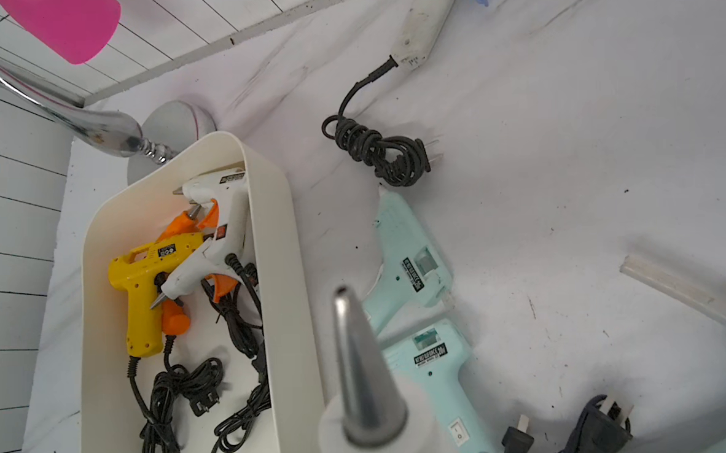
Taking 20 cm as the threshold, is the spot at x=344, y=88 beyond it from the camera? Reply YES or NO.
YES
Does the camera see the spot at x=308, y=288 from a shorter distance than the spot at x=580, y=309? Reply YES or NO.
NO
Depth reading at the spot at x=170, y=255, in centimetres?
46.5
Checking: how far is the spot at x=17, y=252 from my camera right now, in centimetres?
70.3
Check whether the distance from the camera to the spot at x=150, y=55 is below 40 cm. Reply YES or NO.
NO
